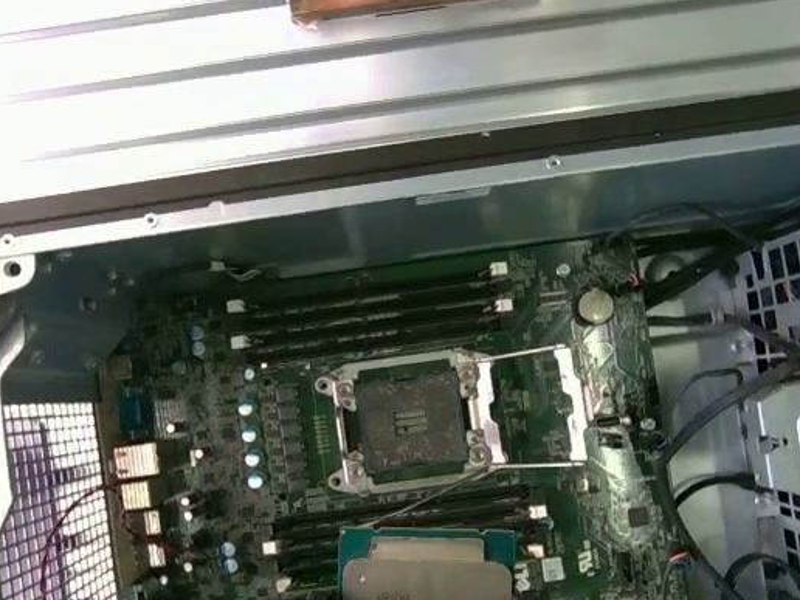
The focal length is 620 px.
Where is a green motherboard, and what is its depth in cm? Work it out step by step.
Position in the image: (318, 402)
Edges: (188, 500), (647, 460)
Size in the image = sqrt((647 - 188)^2 + (500 - 460)^2) = 461 px
True size: about 26.2 cm
Depth = focal length * true size / size in the image = 620 * 26.2 / 461 = 35.2 cm
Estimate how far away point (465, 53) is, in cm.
37.9
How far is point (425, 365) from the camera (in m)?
0.352
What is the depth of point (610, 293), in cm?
35.4
